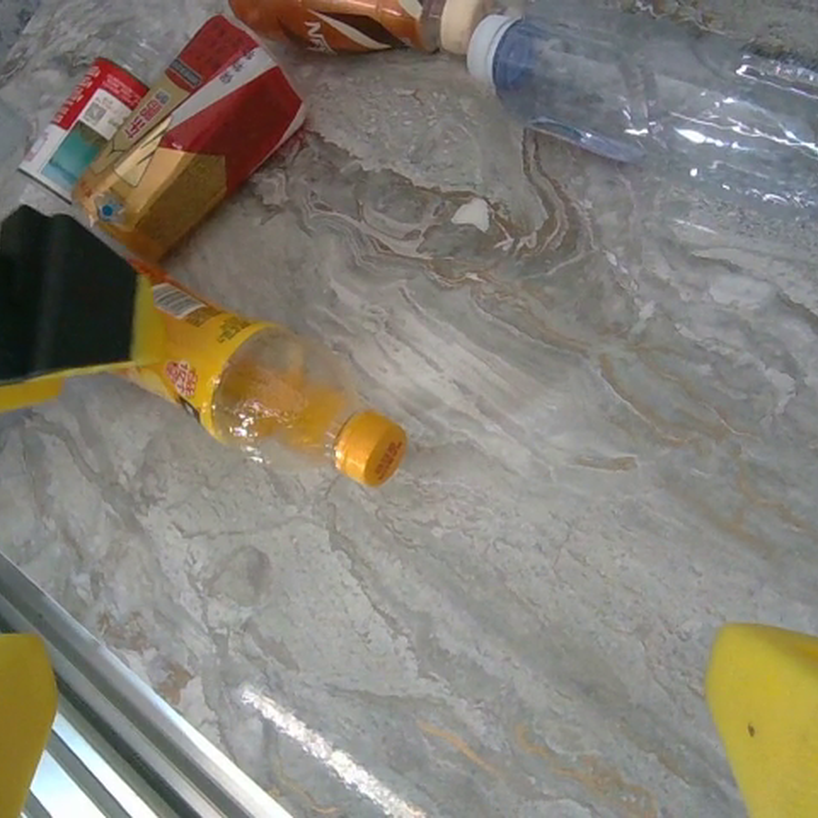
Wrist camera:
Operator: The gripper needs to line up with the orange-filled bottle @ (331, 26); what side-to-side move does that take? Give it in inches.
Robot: Left 1.0 inches
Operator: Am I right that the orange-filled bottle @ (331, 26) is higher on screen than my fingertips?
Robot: Yes
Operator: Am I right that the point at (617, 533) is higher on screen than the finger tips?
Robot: Yes
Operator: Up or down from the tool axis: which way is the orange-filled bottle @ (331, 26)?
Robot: Up
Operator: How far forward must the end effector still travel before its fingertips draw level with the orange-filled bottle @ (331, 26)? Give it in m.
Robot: 0.378 metres
